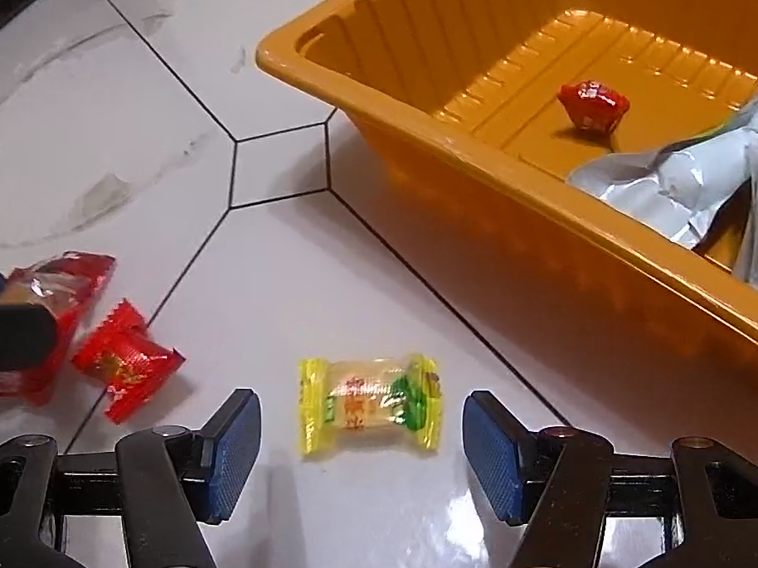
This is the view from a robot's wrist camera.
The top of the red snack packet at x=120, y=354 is 1.9 cm above the table.
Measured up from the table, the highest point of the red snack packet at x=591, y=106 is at 2.6 cm.
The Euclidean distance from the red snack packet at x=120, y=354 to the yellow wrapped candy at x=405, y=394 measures 10.1 cm.
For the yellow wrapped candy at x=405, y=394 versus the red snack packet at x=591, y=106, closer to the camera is the yellow wrapped candy.
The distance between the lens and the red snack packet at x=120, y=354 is 20.5 cm.
